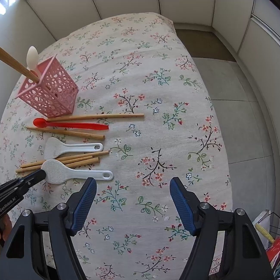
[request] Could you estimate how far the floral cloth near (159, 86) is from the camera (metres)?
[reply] Its depth is about 0.218 m.
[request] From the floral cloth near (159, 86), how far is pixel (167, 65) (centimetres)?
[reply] Around 6.0 cm, point to point.
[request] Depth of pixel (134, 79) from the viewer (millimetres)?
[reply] Roughly 230 mm.
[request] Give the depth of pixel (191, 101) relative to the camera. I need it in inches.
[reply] Maybe 8.0 in.
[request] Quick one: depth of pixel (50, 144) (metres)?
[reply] Estimated at 0.214 m.
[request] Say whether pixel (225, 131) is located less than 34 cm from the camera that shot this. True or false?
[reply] false
